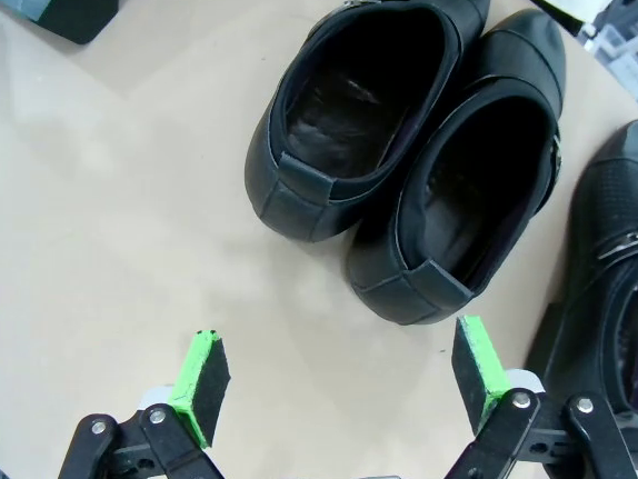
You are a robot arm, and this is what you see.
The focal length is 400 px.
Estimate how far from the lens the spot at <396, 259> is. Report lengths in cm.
~17 cm
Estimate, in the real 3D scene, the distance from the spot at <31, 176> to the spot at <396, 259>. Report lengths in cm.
~25 cm
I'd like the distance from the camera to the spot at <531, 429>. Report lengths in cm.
~8 cm
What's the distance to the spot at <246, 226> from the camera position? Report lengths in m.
~0.25 m
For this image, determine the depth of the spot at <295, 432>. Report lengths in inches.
~9 in
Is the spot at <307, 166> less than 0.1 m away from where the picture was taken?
no
